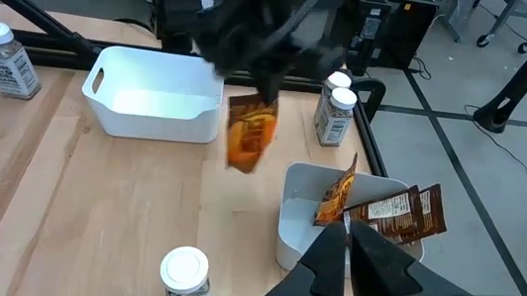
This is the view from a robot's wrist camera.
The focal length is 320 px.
The packet @ (253,122) has a width of 5.9 centimeters.
Depth comparison of the white-capped jar @ (184,262) and the packet @ (253,122): the farther is the packet.
